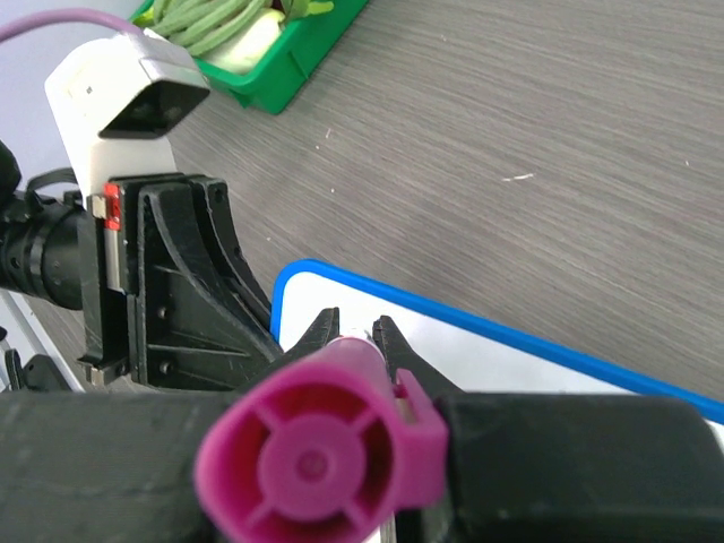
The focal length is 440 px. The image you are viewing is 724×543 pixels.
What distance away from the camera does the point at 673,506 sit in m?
0.029

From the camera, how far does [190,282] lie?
0.659ft

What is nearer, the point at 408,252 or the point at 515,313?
the point at 515,313

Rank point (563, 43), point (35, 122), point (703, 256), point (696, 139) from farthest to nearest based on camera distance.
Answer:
1. point (35, 122)
2. point (563, 43)
3. point (696, 139)
4. point (703, 256)

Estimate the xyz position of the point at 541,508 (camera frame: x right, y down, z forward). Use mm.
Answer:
(12, 16, 29)

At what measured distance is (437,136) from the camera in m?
0.385

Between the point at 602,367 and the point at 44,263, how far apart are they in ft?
0.809

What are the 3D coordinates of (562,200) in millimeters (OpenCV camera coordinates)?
(148, -52, 327)

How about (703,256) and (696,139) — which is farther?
(696,139)

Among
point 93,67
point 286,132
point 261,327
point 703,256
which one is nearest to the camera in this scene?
point 93,67

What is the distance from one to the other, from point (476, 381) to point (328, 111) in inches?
13.56

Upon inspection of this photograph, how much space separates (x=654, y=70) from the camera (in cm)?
34.1

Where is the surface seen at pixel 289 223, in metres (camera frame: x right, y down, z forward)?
(-0.068, -0.043, 0.403)

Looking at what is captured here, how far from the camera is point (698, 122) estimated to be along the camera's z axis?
0.315 meters

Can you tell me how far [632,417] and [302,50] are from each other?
469mm

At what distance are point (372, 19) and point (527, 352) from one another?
16.96 inches

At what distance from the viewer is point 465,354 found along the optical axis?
171mm

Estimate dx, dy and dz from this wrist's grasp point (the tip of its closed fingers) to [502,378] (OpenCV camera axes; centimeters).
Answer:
(5.5, 2.2, 1.6)

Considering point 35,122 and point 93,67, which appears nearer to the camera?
point 93,67

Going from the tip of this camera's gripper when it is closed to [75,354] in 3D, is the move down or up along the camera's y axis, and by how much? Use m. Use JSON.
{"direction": "down", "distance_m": 0.064}

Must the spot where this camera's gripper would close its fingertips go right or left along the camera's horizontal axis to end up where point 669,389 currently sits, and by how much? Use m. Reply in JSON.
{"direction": "right", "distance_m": 0.103}

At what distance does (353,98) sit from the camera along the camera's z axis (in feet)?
1.423

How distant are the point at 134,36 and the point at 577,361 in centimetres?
20.8

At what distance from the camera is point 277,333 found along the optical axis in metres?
0.211

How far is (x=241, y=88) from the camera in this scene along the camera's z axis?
40.7 cm

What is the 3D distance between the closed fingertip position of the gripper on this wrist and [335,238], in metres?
0.237

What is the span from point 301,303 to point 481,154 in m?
0.233
